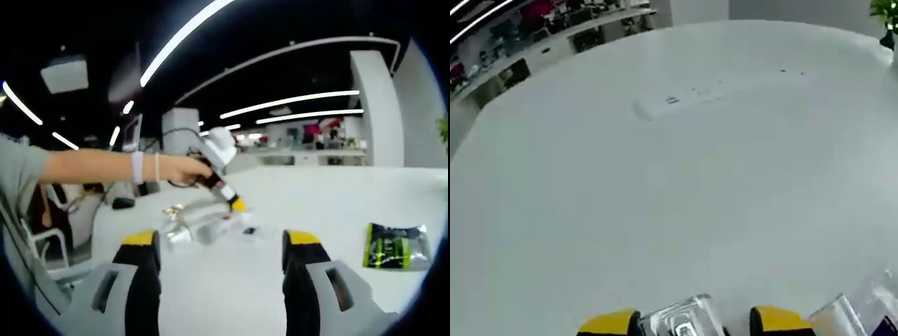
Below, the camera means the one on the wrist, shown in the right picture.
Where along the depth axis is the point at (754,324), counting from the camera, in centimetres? 7.9 cm
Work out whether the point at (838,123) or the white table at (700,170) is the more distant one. the point at (838,123)
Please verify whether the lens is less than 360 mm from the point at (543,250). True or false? true
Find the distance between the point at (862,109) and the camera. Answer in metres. 0.248 m
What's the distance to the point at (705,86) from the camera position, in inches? 12.1 in
